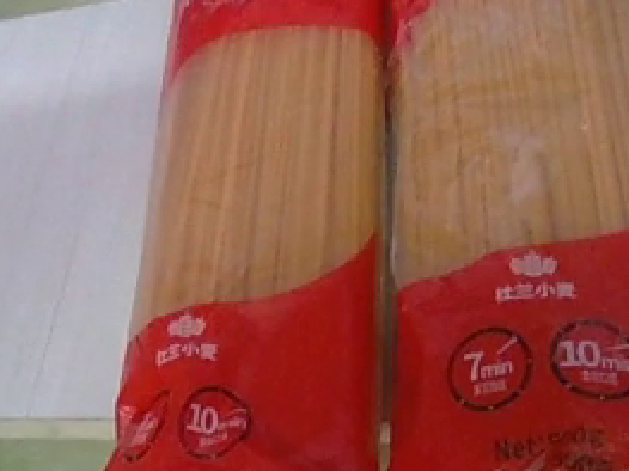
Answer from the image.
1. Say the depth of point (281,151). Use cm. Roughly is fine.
28 cm
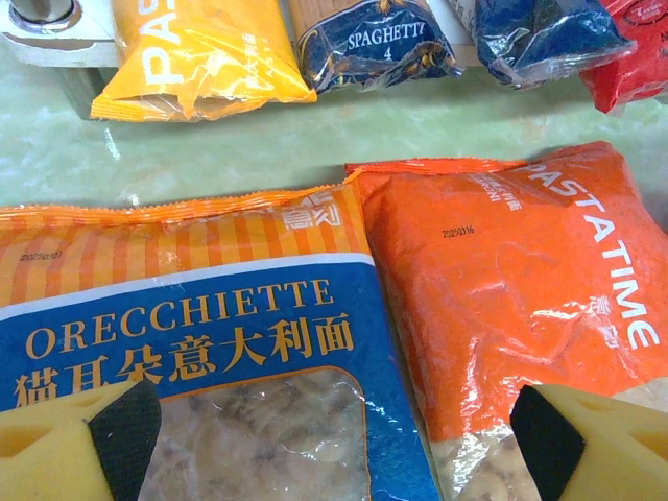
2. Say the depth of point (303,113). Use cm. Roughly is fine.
28 cm
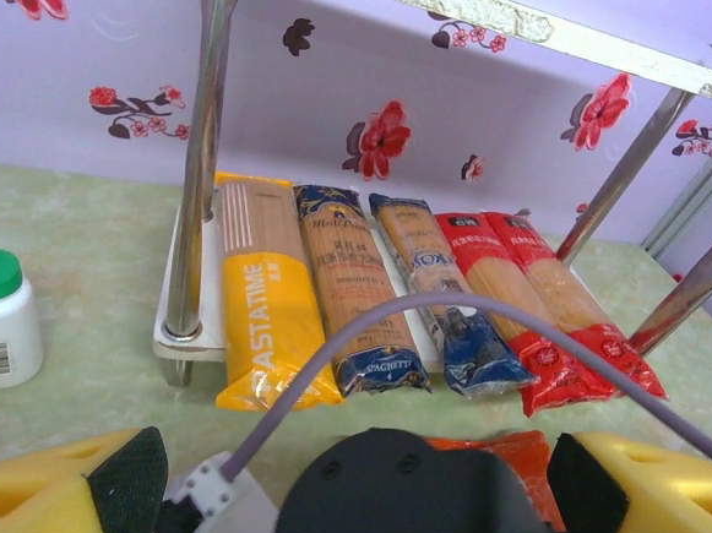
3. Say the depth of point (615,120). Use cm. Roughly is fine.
72 cm
